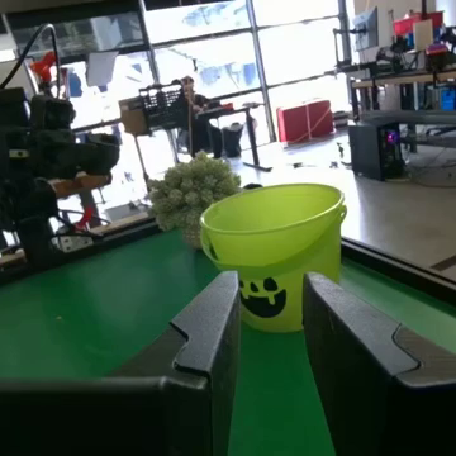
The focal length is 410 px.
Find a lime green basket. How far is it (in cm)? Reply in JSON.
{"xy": [284, 240], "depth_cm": 32.2}
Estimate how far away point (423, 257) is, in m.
2.095
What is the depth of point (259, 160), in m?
3.380
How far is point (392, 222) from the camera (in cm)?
258.7
